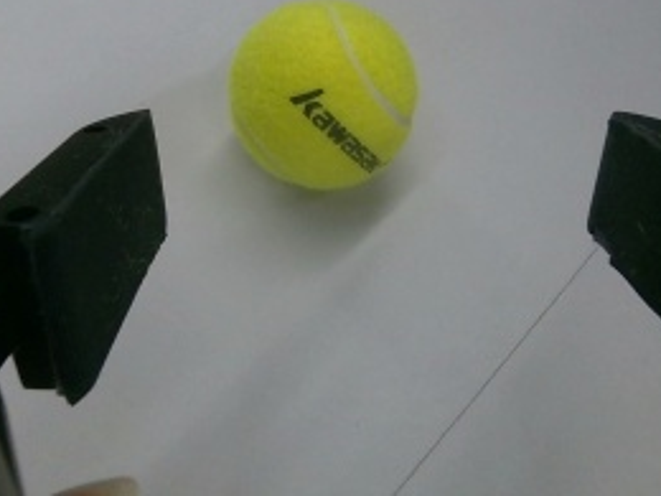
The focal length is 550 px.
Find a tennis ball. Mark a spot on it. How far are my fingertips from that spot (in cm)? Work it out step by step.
Where the fingertips would meet: at (367, 167), depth ≈ 10.8 cm
Tennis ball: at (321, 69), depth ≈ 16.4 cm
Forward = object depth − fingertip depth = 16.4 − 10.8 = 5.6 cm
Right of the fingertips ≈ -1.1 cm
Down from the fingertips ≈ -3.1 cm
Straight-line distance = √(forward² + right² + down²) = √(5.6² + (-1.1)² + (-3.1)²) = 6.5 cm
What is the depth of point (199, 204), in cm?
20.2
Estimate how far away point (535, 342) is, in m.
0.194
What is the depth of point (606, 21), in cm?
30.1
